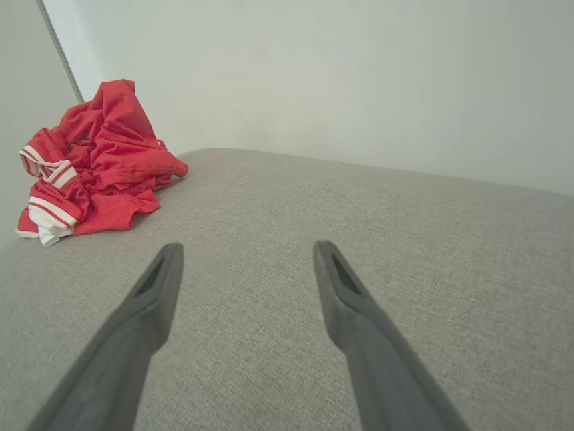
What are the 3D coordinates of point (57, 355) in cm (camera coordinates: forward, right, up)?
(21.8, -16.9, -10.3)

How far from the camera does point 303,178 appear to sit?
0.391 meters

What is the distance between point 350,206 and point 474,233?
4.07 inches

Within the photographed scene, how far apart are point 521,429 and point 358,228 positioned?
0.168 meters

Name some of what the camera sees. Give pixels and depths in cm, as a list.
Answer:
- garment [93, 158]: 40.6 cm

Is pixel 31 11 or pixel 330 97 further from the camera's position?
pixel 31 11

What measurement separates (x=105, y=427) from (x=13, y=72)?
3.619ft

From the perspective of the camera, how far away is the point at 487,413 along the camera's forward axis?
0.470 feet

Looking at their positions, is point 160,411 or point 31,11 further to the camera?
point 31,11

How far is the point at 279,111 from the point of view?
0.658m

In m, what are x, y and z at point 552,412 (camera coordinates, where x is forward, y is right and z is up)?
(0.140, 0.117, -0.086)

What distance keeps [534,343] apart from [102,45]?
44.80 inches

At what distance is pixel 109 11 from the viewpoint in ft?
2.727

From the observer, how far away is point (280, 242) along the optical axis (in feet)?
0.905

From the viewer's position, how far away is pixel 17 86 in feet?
2.705

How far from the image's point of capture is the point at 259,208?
334 mm

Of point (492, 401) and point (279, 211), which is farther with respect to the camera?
point (279, 211)

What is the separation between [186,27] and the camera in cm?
70.5
